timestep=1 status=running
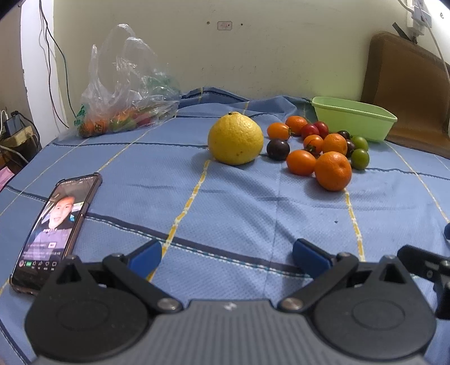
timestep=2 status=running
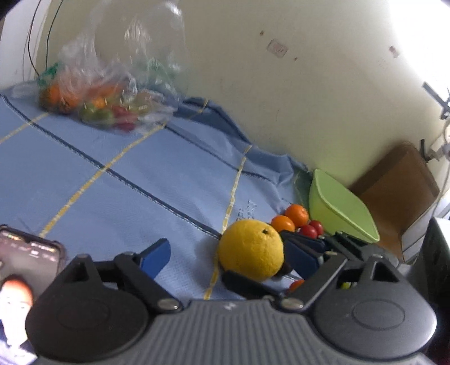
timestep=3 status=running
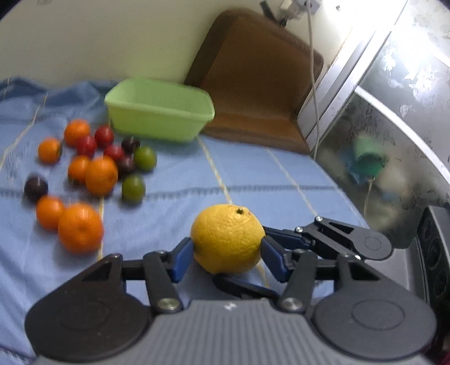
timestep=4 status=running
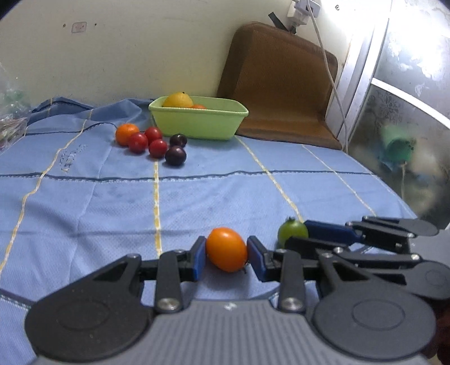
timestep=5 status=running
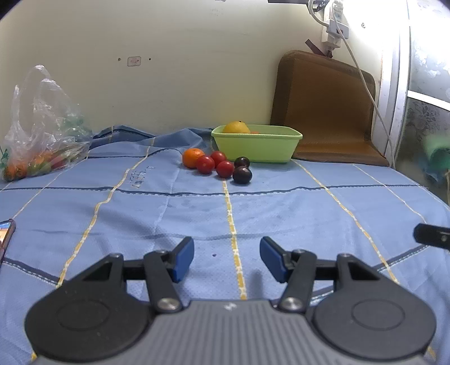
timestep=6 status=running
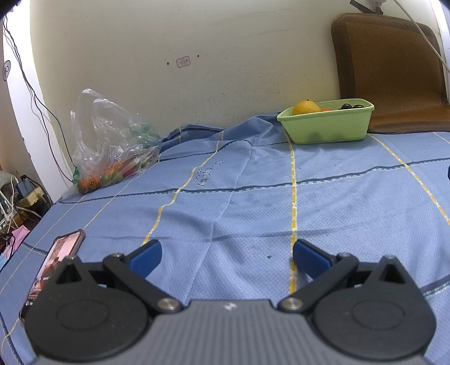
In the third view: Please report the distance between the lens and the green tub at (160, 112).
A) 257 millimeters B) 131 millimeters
A
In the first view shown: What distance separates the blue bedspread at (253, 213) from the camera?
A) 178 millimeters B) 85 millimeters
A
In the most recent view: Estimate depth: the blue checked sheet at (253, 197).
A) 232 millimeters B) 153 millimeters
A
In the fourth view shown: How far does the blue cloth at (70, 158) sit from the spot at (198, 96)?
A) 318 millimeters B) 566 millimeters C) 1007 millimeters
A
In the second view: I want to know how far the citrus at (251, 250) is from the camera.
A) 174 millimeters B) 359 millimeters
A
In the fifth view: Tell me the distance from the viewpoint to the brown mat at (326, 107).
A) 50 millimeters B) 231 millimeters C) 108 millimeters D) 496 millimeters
D
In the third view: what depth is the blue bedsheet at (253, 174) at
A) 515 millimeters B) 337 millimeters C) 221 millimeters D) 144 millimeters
B
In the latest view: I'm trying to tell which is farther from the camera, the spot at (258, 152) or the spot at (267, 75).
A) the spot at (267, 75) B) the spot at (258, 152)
A
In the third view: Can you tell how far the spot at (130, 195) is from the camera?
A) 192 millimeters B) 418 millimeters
A
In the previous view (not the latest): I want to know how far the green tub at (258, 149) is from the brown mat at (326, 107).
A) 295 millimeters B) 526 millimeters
A
